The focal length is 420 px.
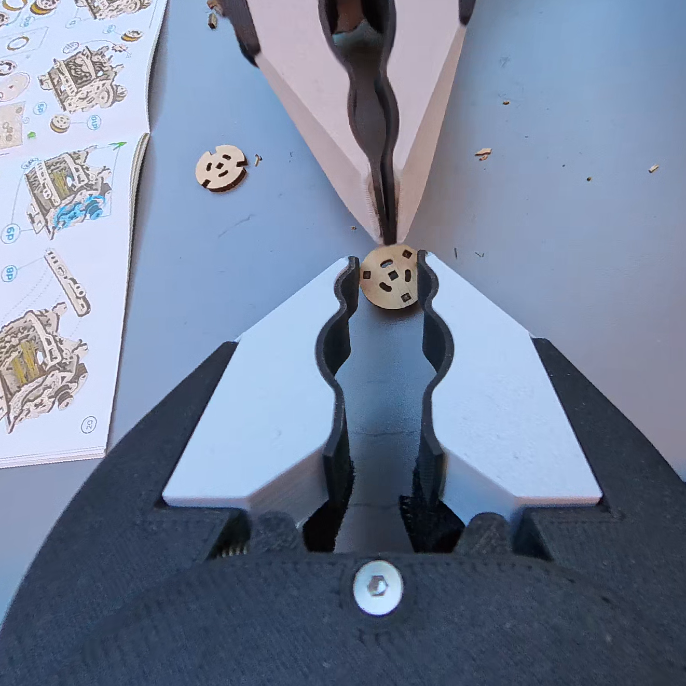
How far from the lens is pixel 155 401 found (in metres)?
0.176

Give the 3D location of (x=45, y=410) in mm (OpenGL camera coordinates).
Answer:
(-116, -25, -187)

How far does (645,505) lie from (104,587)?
7.6cm

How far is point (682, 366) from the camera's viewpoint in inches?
5.01

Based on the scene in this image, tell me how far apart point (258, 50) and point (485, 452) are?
118 mm

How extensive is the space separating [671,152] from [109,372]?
241mm

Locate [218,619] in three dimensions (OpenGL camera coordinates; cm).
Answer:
(-1.3, -3.1, -5.4)

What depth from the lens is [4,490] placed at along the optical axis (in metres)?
0.184

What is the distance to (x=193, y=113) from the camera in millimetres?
212

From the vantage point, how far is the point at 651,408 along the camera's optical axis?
127 mm

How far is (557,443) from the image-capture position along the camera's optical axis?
0.070m

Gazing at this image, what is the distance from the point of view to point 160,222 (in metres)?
0.198

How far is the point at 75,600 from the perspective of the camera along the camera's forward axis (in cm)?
6.1

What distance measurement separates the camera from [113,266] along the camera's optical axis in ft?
0.642

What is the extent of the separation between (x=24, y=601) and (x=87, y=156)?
214mm

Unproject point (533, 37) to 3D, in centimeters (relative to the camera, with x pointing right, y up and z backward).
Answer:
(8.9, 14.3, -17.0)

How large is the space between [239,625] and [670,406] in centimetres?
13.8
